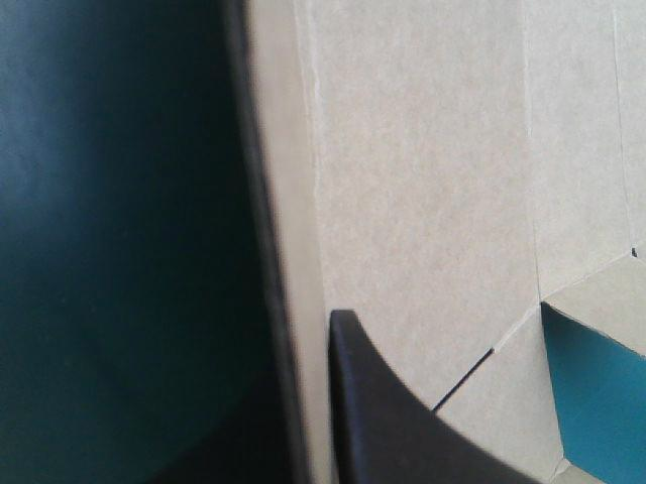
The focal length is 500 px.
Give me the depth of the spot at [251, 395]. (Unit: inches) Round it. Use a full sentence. The spot at [251, 395] sits 3 inches from the camera.
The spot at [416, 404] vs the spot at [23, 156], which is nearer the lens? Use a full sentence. Looking at the spot at [416, 404] and the spot at [23, 156], the camera sits closer to the spot at [416, 404].
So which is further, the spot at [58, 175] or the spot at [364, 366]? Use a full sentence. Seen from the camera, of the spot at [58, 175] and the spot at [364, 366] the further one is the spot at [58, 175].
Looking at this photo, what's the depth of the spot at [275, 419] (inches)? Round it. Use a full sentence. Looking through the camera, the spot at [275, 419] is about 3 inches away.
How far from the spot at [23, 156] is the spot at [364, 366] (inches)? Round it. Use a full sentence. The distance from the spot at [364, 366] to the spot at [23, 156] is 6 inches.
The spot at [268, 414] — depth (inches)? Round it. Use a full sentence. From the look of it, the spot at [268, 414] is 3 inches from the camera.
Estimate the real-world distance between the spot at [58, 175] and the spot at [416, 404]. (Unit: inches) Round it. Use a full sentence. The distance from the spot at [58, 175] to the spot at [416, 404] is 6 inches.
